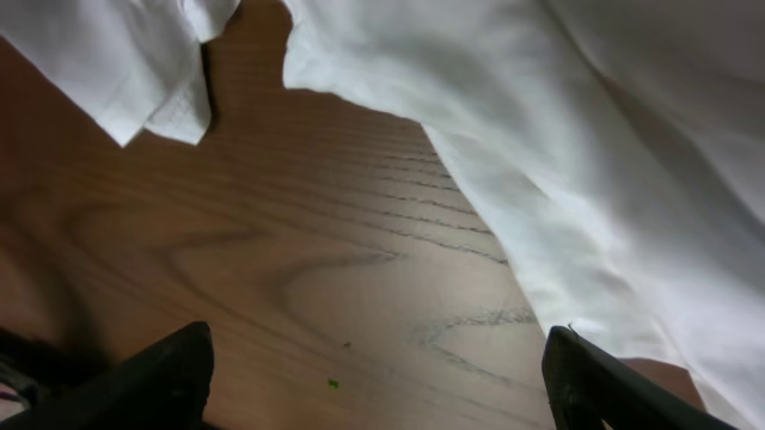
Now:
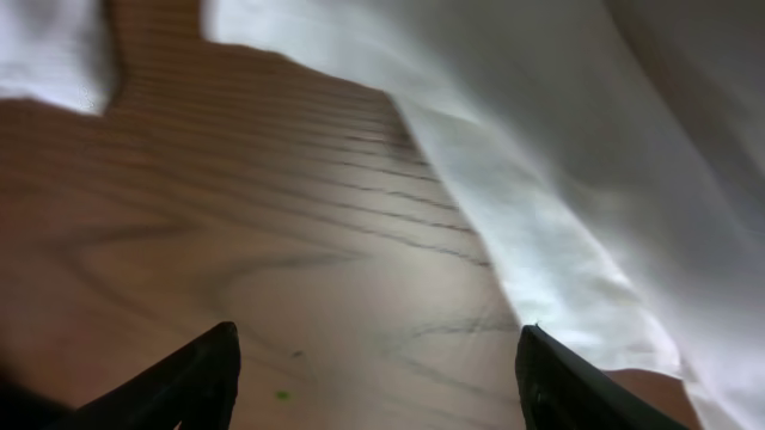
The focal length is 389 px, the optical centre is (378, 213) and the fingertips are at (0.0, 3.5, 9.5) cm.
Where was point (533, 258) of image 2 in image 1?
[541, 253]
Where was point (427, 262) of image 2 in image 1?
[454, 260]
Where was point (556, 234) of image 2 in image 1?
[559, 232]
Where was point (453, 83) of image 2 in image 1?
[462, 111]
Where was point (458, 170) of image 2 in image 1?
[473, 180]
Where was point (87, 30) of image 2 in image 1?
[194, 82]
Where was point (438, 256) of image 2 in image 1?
[463, 255]
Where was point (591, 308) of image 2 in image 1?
[594, 297]
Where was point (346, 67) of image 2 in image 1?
[382, 103]
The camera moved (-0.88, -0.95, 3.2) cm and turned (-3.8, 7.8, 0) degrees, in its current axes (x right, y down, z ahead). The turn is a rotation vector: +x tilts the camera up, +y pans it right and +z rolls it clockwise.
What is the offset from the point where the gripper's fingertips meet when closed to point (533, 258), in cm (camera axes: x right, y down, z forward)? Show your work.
In image 1: (541, 253)
Lens distortion: small
Without the rotation = (541, 253) rotated by (3.8, -7.8, 0) degrees = (481, 226)
Disparity in x = 481 - 533 = -52 px
Pixels from centre = 481 - 378 = 103 px
Depth = (focal length * move right - pixels from centre * move ahead) / disparity = (389 * (-0.88) - 103 * 3.2) / (-52) = (-342.32 - 329.6) / (-52) = -671.92 / (-52) = 12.9 cm
Right of the camera = (x - centre x) * depth / focal length = (533 - 378) * 12.9 / 389 = 5.1 cm
Down from the camera = (y - centre y) * depth / focal length = (258 - 213) * 12.9 / 389 = 1.5 cm
Offset = (right, down, depth) - fingertips = (5.1, 1.5, 12.9) - (0.0, 3.5, 9.5) = (5.1, -2.0, 3.4) cm
Between the fingers? no
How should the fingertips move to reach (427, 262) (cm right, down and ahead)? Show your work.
In image 1: (454, 260)
Lens distortion: small
Without the rotation = (454, 260) rotated by (3.8, -7.8, 0) degrees = (400, 233)
Disparity in y = 233 - 262 = -29 px
Pixels from centre = 233 - 213 = 20 px
Depth = (focal length * move down - pixels from centre * move ahead) / disparity = (389 * (-0.95) - 20 * 3.2) / (-29) = (-369.55 - 64) / (-29) = -433.55 / (-29) = 15.0 cm
Right of the camera = (x - centre x) * depth / focal length = (427 - 378) * 15.0 / 389 = 1.9 cm
Down from the camera = (y - centre y) * depth / focal length = (262 - 213) * 15.0 / 389 = 1.9 cm
Offset = (right, down, depth) - fingertips = (1.9, 1.9, 15.0) - (0.0, 3.5, 9.5) = (1.9, -1.6, 5.5) cm
Between the fingers? no
